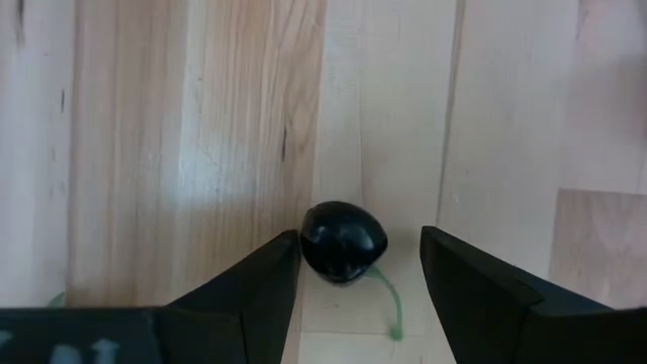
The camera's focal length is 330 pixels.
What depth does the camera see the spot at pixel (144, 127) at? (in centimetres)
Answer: About 10.5 cm from the camera.
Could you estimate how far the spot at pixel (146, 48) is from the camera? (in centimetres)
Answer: Looks like 10.4 cm.
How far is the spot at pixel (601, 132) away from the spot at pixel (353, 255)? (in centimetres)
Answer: roughly 10.0 cm
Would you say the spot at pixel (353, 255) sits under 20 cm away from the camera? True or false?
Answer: true
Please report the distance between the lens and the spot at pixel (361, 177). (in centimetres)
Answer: The camera is 11.0 cm from the spot at pixel (361, 177).
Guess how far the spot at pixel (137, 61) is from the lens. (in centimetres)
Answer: The camera is 10.4 cm from the spot at pixel (137, 61).
